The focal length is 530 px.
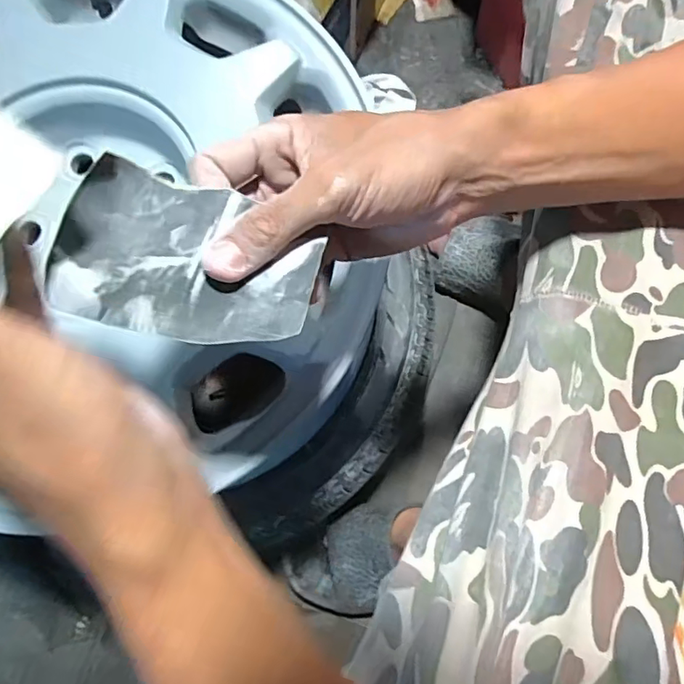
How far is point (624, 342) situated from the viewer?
294 mm

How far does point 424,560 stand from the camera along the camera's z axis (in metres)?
0.283

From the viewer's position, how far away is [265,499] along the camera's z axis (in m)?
0.511

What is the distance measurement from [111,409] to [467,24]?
0.828m

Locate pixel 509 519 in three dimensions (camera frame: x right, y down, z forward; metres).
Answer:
(0.082, 0.087, 0.260)

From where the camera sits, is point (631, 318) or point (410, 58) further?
point (410, 58)

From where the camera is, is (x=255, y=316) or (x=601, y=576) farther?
(x=601, y=576)

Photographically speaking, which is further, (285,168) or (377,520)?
(377,520)

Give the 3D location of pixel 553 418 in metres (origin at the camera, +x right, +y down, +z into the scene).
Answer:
(0.111, 0.040, 0.280)

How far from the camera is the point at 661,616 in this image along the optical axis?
0.250 meters

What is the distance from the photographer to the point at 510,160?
25.1 centimetres

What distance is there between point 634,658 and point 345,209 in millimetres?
245

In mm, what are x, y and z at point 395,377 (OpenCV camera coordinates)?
(54, 37, 544)

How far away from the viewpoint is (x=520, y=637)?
250 mm

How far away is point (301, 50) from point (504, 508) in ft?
1.137

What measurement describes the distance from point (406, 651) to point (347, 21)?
0.675 m

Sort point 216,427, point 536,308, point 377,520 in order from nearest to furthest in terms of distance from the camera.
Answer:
point 536,308 < point 216,427 < point 377,520

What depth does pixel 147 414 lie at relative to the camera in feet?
0.645

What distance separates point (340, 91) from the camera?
397mm

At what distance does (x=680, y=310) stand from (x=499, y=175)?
0.143m

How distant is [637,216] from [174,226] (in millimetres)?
264

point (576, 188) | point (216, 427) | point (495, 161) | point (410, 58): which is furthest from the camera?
point (410, 58)

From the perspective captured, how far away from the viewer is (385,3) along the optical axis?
0.799m
